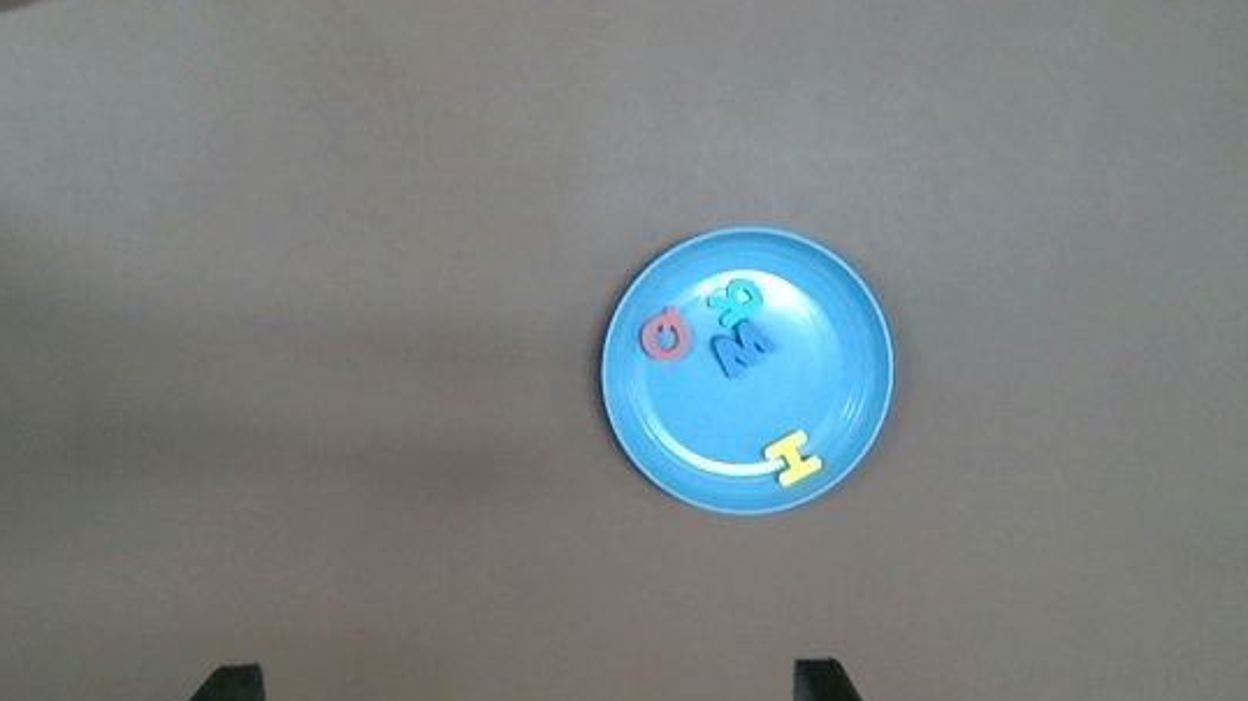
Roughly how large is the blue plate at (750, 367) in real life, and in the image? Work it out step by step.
Physical size ≈ 19.5 cm
Edge pixels: (604, 371), (891, 371)
Size in the image = 891 − 604 = 287 px
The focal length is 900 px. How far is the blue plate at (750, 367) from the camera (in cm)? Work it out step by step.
Depth = focal length × physical size / size in the image = 900 × 19.5 / 287 = 61.1 cm
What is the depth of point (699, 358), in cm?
62.6
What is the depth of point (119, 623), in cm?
67.2
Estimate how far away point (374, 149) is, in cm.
62.4
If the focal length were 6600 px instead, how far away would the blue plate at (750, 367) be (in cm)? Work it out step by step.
Depth = focal length × physical size / size in the image = 6600 × 19.5 / 287 = 448.4 cm
